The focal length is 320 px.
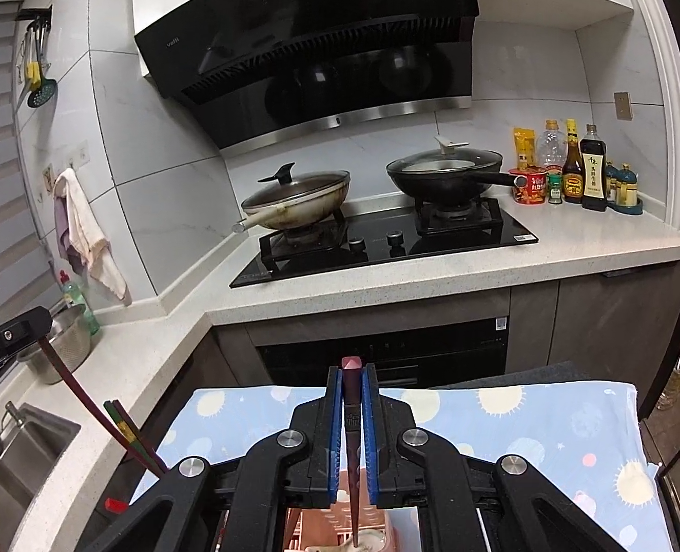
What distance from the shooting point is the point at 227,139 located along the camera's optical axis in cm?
100.6

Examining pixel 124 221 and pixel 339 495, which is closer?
pixel 339 495

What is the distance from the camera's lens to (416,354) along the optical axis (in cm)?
68.6

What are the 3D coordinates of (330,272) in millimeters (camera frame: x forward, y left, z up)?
(725, 21, 9)

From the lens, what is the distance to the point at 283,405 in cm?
43.3

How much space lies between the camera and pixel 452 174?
676 millimetres

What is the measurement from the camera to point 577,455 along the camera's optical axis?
24.7 centimetres

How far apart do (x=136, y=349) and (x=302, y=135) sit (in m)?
0.833

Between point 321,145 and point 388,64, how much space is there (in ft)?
1.262

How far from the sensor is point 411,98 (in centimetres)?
88.3

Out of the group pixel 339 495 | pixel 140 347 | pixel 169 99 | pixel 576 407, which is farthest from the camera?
pixel 169 99

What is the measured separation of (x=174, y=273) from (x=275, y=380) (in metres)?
0.405

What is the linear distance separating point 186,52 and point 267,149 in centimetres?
51.0

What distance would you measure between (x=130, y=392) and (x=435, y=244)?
717 millimetres

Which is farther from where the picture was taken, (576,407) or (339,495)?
(576,407)

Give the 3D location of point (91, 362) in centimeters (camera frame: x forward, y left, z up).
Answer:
(59.8, 63.3, -20.4)

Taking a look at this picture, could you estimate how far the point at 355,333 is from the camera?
2.226 feet

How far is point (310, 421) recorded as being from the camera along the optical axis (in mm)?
86

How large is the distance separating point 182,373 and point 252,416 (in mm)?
244

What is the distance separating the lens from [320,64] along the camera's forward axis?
791 mm

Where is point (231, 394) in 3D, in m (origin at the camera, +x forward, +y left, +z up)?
(0.476, 0.180, -0.192)

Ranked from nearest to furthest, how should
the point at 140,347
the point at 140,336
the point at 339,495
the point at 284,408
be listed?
1. the point at 339,495
2. the point at 284,408
3. the point at 140,347
4. the point at 140,336

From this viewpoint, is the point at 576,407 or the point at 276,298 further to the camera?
the point at 276,298
